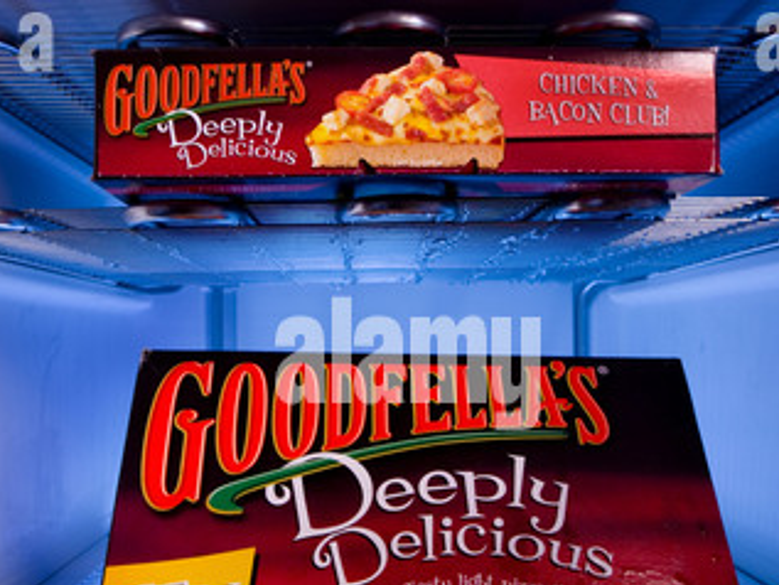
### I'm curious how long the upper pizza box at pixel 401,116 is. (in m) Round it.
Roughly 0.27 meters.

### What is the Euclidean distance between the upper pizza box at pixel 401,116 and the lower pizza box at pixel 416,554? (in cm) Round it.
That's roughly 18 centimeters.

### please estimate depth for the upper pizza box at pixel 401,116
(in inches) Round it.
Roughly 17 inches from the viewpoint.

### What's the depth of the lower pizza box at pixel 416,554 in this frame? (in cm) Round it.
Close to 39 centimeters.

